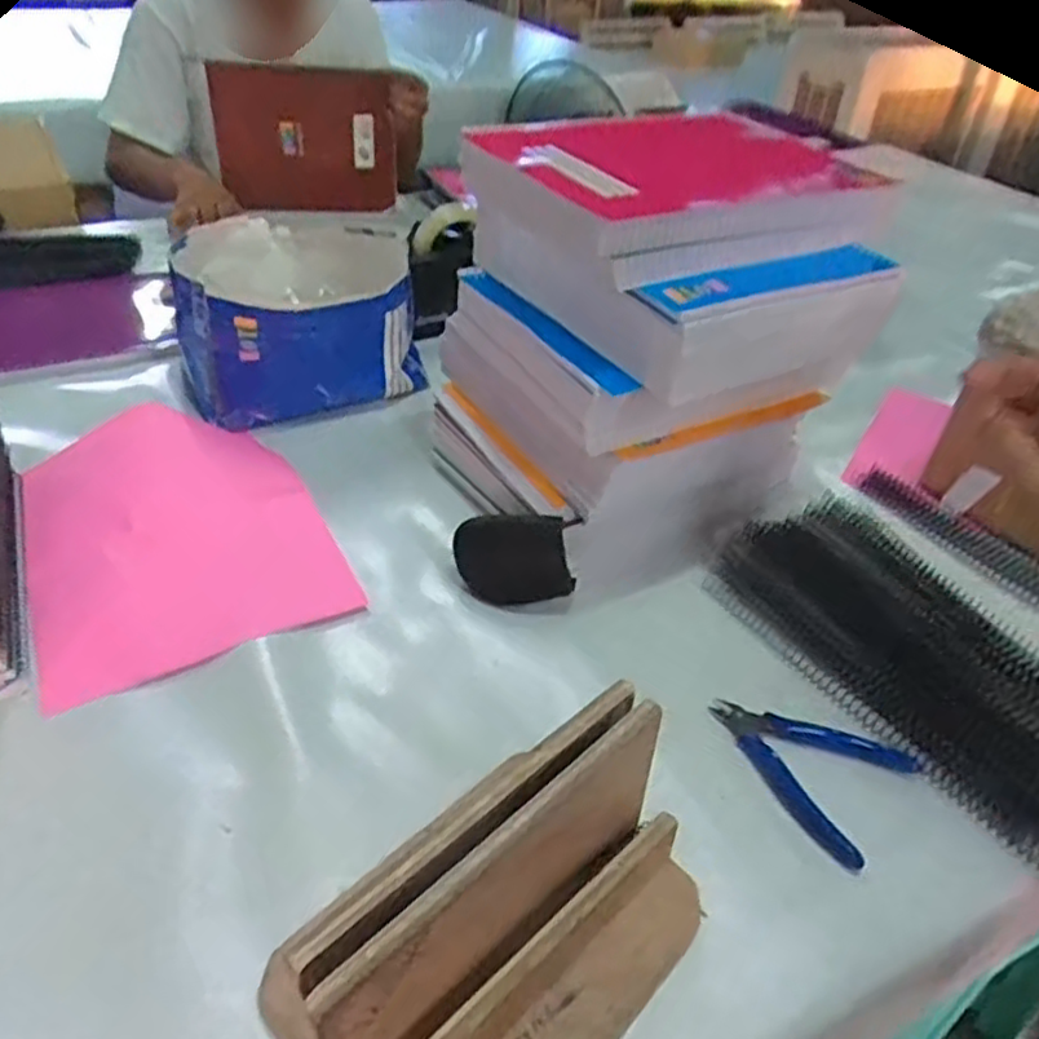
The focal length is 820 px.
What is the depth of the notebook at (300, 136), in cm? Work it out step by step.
Edges: (214, 136), (395, 136)
Physical span ~ 25.0 cm
Apparent span = 395 - 214 = 181 px
Distance = focal length * physical span / apparent span = 820 * 25.0 / 181 = 113.3 cm
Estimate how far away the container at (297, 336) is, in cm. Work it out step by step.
Edges: (174, 321), (414, 323)
Physical span ~ 22.9 cm
Apparent span = sqrt((414 - 174)**2 + (323 - 321)**2) = 240 px
Distance = focal length * physical span / apparent span = 820 * 22.9 / 240 = 78.2 cm
